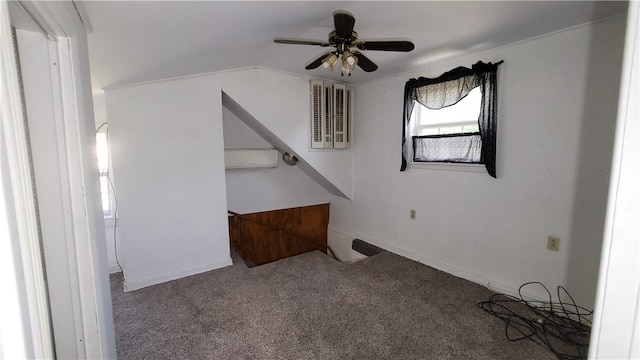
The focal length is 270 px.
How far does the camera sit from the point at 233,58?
8.11 feet

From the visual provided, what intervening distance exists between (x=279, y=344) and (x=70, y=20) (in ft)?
6.62

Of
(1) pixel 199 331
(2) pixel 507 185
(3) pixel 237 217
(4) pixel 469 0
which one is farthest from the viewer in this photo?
(3) pixel 237 217

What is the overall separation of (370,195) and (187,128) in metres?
2.36

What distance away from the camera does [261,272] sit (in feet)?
9.45

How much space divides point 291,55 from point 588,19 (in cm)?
222

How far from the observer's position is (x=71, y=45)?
1.03 meters

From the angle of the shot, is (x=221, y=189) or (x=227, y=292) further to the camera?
(x=221, y=189)

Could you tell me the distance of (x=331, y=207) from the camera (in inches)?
175

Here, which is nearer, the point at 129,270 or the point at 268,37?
the point at 268,37

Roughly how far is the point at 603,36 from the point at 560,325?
2042 mm

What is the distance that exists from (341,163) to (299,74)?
1.29 m

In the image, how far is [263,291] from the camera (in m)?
2.51

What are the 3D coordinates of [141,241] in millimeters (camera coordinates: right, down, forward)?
(-1734, 597, 2633)

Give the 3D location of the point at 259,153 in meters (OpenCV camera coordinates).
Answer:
(-0.82, -0.36, 3.69)

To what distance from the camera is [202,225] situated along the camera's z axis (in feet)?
9.53

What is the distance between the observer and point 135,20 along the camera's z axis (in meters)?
1.36

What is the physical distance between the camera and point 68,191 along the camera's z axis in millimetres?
985

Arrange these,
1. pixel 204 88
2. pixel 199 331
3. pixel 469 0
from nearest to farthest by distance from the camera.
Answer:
pixel 469 0
pixel 199 331
pixel 204 88

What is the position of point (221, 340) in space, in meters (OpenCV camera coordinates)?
(-0.69, 1.12, 1.89)

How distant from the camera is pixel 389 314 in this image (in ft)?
7.08

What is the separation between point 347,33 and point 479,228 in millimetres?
2123
